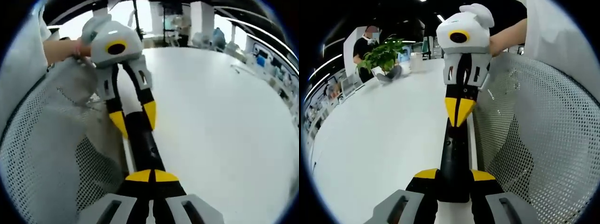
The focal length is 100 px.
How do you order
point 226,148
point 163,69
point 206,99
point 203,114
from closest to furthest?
point 226,148 → point 203,114 → point 206,99 → point 163,69

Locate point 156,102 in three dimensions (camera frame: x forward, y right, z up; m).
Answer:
(0.229, 0.016, 0.021)

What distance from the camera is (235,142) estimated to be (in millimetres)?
141

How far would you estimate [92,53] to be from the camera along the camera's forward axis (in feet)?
0.344

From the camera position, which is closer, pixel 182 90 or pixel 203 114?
pixel 203 114

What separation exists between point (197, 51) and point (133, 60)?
0.718 metres

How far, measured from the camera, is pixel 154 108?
167mm

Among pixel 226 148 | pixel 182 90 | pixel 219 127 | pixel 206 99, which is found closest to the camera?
pixel 226 148

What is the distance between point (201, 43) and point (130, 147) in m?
2.865

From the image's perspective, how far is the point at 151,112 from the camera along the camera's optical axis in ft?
0.547

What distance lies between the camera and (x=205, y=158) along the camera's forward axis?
134 mm

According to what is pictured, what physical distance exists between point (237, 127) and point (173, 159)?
0.548 feet

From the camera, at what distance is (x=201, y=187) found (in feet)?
0.338

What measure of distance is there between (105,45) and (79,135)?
165mm

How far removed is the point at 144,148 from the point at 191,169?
7.7 centimetres

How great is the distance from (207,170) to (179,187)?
9.4cm

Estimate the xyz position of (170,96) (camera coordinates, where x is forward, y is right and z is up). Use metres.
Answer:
(0.240, 0.050, 0.036)

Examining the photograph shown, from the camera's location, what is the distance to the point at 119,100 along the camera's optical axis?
0.550ft

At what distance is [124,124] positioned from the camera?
16.6 cm

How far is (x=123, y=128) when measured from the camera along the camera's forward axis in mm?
164

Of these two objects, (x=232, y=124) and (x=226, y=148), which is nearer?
(x=226, y=148)

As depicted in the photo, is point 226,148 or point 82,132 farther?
point 82,132

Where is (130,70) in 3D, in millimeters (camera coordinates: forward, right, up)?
(164, -34, 72)
